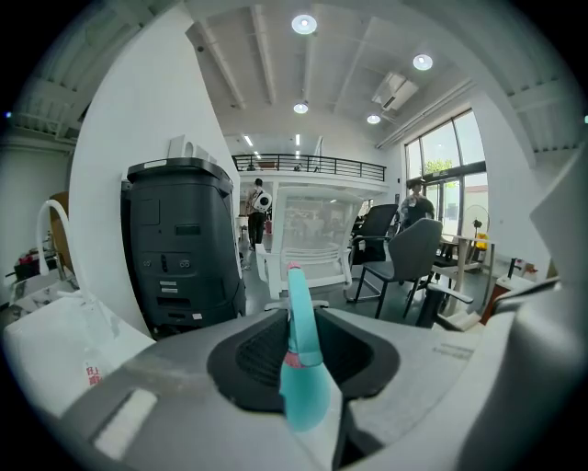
Q: What's farther from the viewpoint: the spot at (286, 134) or the spot at (340, 282)?
A: the spot at (286, 134)
Q: Give me the range from the camera to the spot at (369, 292). Roughly is fine. Write numbers in words.
A: one hundred thirty-five centimetres
Q: The spot at (210, 269) is how far from the camera? Roughly is fine. Write numbers in words.
A: fifty-eight centimetres
Q: Give the depth of the spot at (423, 244) relative to the camera. Roughly is fine. Write numbers in words.
A: sixty-five centimetres
Q: Compute the depth of the spot at (260, 124) in camera coordinates. Roughly is fine. Write numbers in words.
A: four hundred thirty-three centimetres
